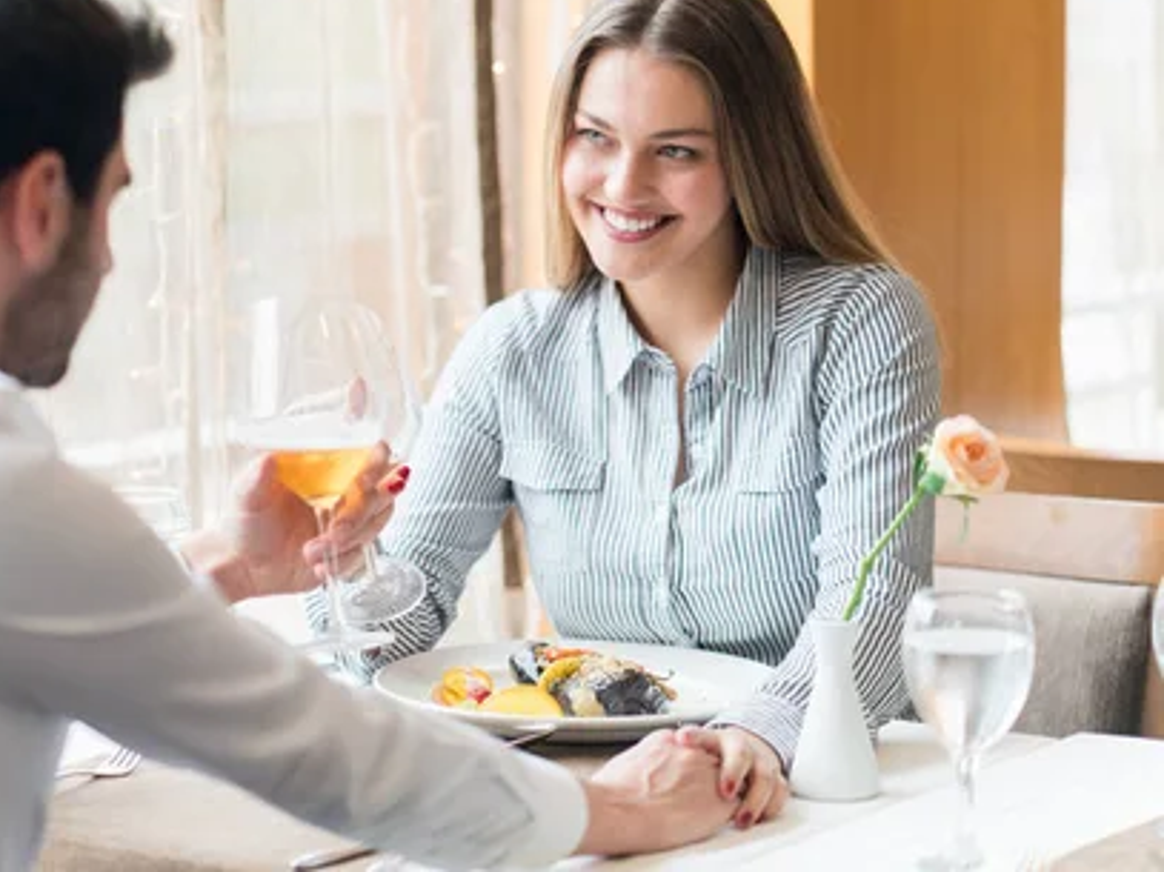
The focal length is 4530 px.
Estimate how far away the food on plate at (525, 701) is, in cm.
297.9
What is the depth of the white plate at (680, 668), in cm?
309.7
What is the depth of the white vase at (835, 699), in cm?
286.4
